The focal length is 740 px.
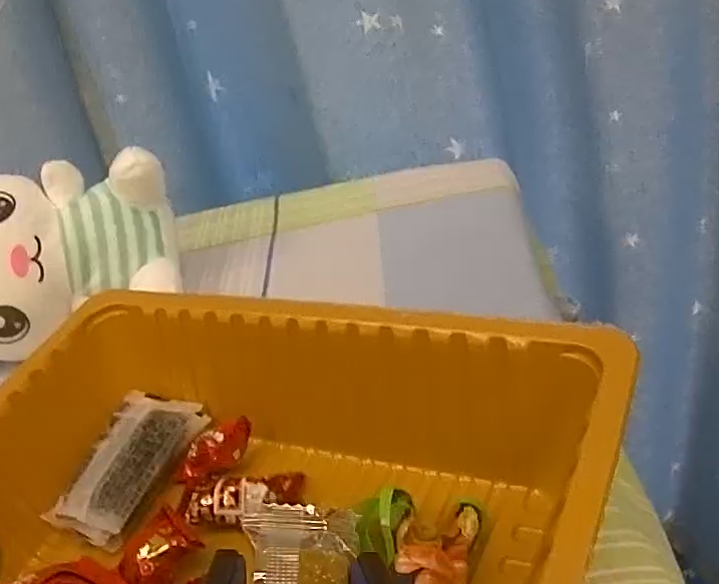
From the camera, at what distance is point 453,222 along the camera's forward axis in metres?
0.50

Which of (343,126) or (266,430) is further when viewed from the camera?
(343,126)

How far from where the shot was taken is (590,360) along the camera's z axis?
10.23 inches

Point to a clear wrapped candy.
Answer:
[295, 580]

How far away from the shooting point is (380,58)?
58.6cm

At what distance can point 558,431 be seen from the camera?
0.28 metres

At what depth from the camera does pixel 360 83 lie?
601 millimetres

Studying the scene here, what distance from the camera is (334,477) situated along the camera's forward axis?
0.32m

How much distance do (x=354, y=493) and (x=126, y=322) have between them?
0.15 m

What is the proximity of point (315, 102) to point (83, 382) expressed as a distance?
0.35 m

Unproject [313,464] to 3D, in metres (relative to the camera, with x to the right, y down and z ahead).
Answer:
(-0.021, 0.078, 0.333)

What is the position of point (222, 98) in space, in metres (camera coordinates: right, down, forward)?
(-0.124, -0.182, 0.676)

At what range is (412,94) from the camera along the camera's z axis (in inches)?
23.45

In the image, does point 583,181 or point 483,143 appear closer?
point 483,143

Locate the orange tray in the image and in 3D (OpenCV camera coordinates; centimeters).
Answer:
[611,400], at (8.3, 3.4, 23.6)

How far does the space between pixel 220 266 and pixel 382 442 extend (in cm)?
24.0

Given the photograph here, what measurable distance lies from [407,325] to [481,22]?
0.36 metres

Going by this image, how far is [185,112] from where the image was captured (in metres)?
0.66

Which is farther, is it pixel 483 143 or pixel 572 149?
pixel 572 149
